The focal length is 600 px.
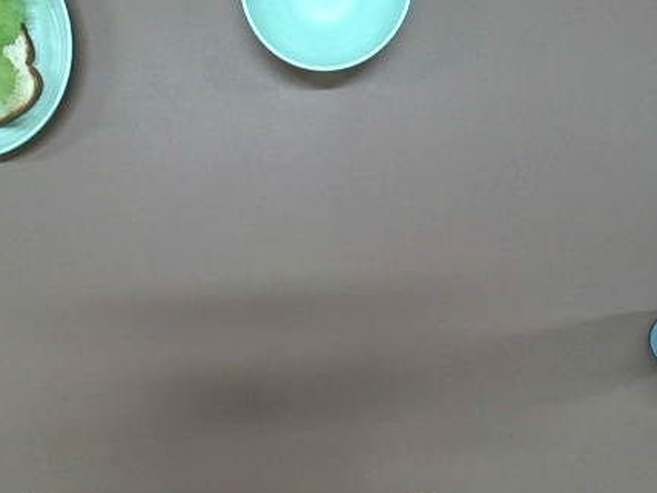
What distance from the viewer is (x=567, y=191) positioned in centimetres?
56.6

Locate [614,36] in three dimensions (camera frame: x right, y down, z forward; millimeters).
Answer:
(246, -181, 552)

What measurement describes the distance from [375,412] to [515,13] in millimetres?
381

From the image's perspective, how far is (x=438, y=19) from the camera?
21.12 inches

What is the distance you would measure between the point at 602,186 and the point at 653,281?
105 mm

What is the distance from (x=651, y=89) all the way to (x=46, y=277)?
0.572m

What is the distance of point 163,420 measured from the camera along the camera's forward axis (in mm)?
562

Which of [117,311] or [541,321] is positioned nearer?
[117,311]

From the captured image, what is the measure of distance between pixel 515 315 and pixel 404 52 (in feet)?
0.858

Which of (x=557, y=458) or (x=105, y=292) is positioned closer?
(x=105, y=292)

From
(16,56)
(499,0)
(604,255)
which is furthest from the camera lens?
(604,255)

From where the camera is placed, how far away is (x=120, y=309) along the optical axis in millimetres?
544

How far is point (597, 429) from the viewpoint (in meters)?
0.601

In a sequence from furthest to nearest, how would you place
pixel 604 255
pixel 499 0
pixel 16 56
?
pixel 604 255 → pixel 499 0 → pixel 16 56

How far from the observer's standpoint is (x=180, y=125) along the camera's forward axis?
0.528m

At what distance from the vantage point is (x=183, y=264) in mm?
544

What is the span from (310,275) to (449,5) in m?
0.263

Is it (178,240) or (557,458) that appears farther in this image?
(557,458)

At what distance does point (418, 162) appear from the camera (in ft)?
1.807

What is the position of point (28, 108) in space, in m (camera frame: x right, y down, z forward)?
(-0.260, -0.120, 0.500)

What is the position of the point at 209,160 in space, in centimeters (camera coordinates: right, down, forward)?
(-10.8, -7.7, 53.4)

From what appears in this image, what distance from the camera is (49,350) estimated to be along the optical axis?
1.782 ft

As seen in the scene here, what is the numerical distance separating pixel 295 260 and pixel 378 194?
3.79 inches
